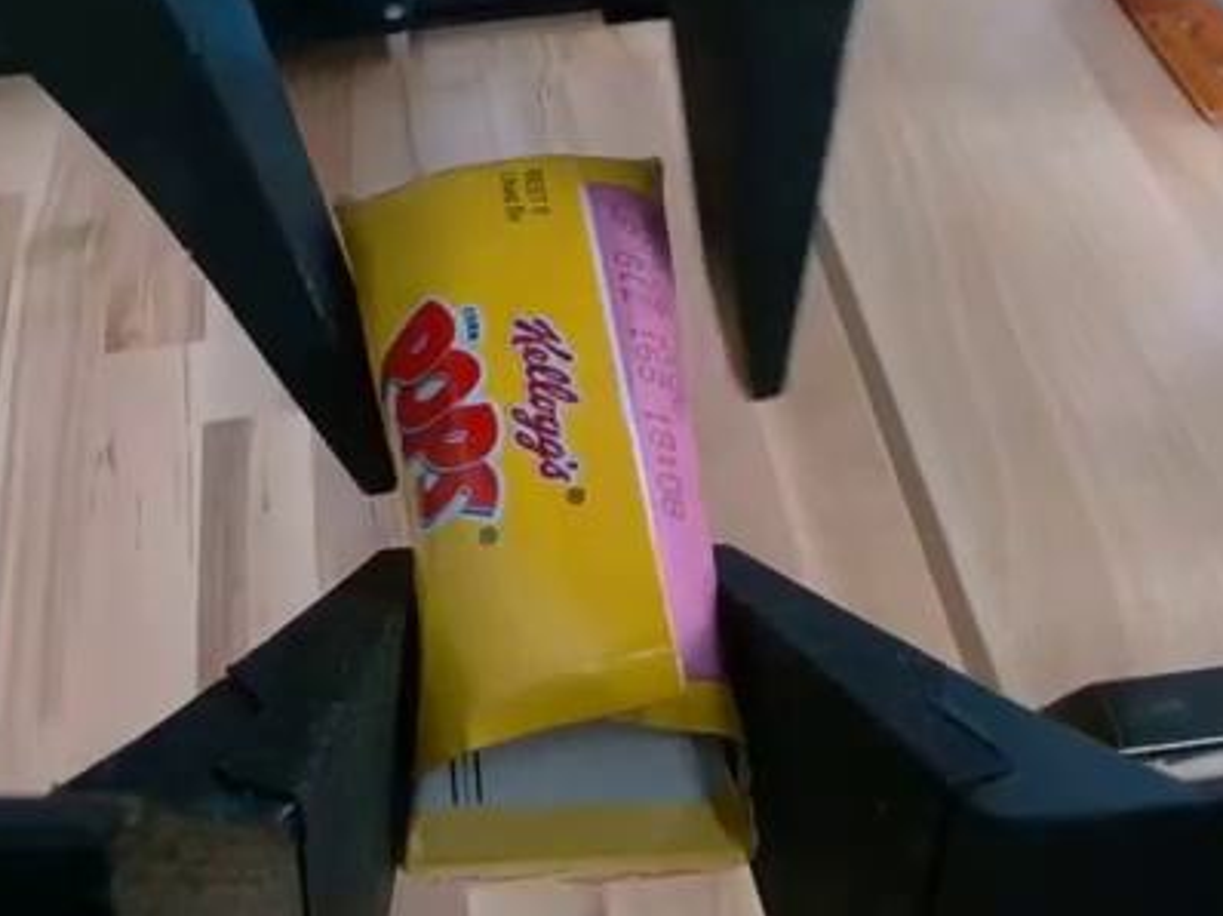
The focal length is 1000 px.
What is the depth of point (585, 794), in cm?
8.8
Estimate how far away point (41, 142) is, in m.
0.492
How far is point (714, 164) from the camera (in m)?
0.110
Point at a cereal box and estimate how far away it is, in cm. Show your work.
Location: (511, 272)
Edges: (509, 163), (580, 873)
Apparent size = sqrt((580 - 509)^2 + (873 - 163)^2) = 714 px
Physical size: about 7.2 cm
Distance from the camera = focal length * physical size / apparent size = 1000 * 7.2 / 714 = 10.1 cm
